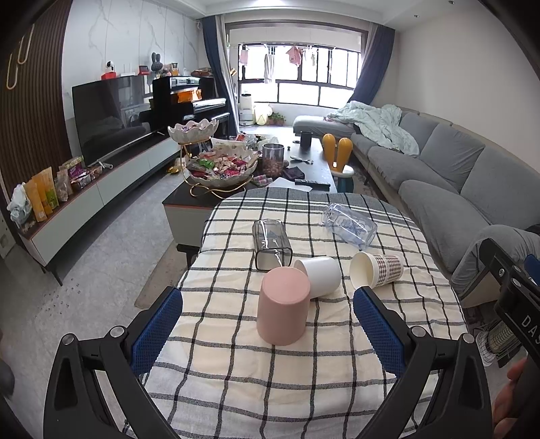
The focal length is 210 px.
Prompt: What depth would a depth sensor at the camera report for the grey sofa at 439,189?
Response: Roughly 937 millimetres.

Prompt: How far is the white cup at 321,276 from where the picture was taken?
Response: Estimated at 302 millimetres.

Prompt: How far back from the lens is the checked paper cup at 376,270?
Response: 303 millimetres from the camera.

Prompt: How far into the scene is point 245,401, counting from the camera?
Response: Roughly 195 millimetres.

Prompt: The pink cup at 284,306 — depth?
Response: Its depth is about 214 millimetres.

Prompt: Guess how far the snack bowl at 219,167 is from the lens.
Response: 762 millimetres or so.

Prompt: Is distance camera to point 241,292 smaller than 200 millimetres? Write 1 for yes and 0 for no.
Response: 0

